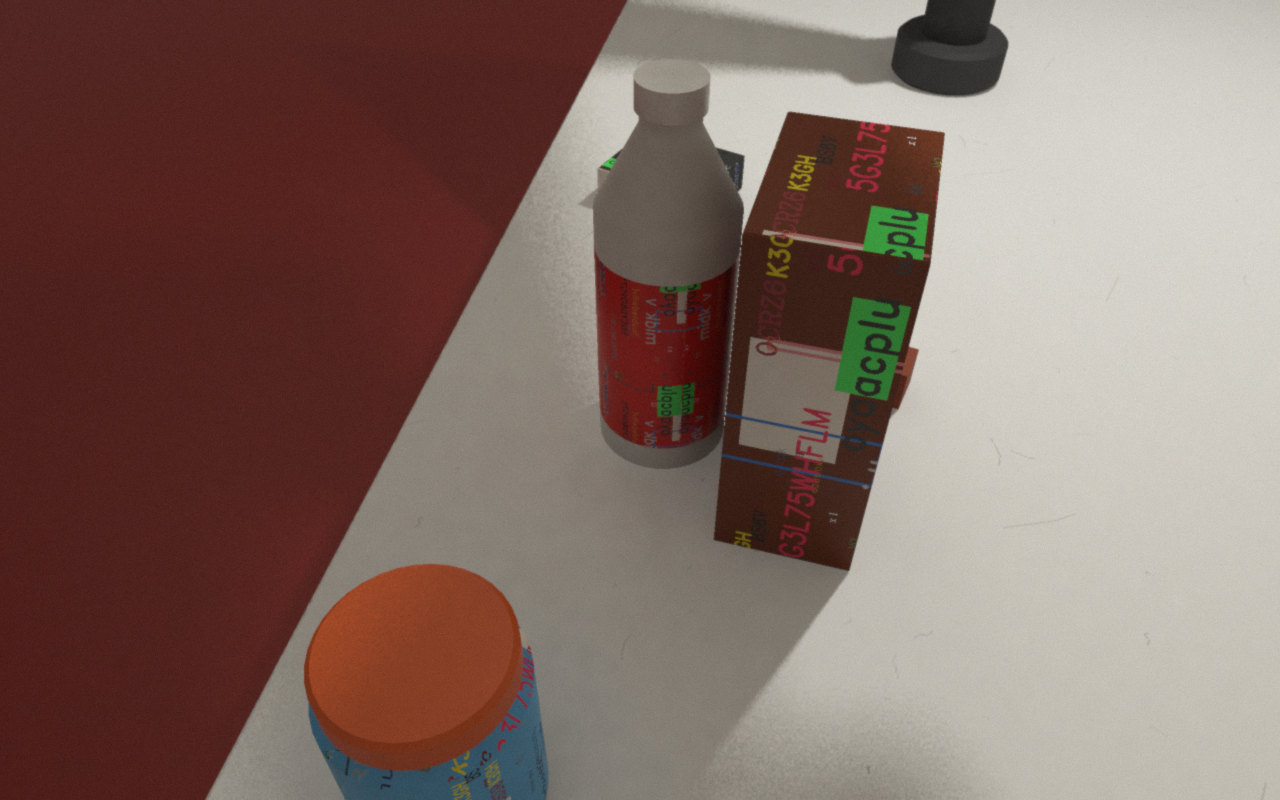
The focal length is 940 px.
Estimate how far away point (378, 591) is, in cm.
30.1
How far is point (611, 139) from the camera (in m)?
0.716
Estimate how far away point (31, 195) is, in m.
1.998
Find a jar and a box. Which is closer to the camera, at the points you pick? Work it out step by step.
Jar: at (426, 691), depth ≈ 27.6 cm
Box: at (823, 330), depth ≈ 34.1 cm
Compare the depths: 27.6 < 34.1
Closer to the camera: jar
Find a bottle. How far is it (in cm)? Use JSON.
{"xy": [666, 275], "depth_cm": 39.1}
